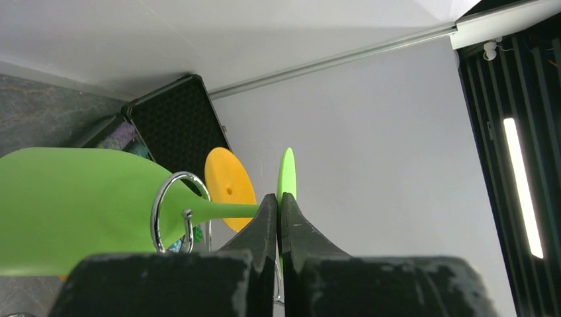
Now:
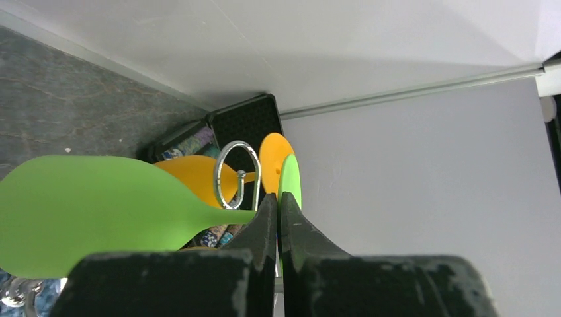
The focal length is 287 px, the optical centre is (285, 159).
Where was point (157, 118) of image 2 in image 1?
[56, 121]
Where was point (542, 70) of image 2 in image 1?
[455, 28]
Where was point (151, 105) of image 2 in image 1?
[43, 105]
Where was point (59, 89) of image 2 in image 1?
out of view
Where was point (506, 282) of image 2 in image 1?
[438, 225]
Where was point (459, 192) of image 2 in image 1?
[394, 152]
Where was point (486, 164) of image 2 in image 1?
[415, 123]
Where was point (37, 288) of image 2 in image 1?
out of view
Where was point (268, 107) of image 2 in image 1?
[195, 89]
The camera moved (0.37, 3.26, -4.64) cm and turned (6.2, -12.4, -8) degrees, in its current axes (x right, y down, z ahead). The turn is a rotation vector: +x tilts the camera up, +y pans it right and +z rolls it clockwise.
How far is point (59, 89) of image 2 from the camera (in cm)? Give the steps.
Same point in image 1: out of view, so can't triangulate
Estimated depth ≈ 41.5 cm
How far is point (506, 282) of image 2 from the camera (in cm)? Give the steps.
Same point in image 1: (438, 225)
Lens distortion: small
Corrected for the turn = (438, 225) rotated by (-6.2, 12.4, 8) degrees = (522, 302)
Disparity in y = 302 − 282 = 20 px
Pixels from centre = 302 − 159 = 143 px
Depth = (focal length × move down − pixels from centre × move ahead) / disparity = (287 × 3.26 − 143 × (-4.64)) / 20 = (935.62 − (-663.52)) / 20 = 1599.14 / 20 = 80.0 cm
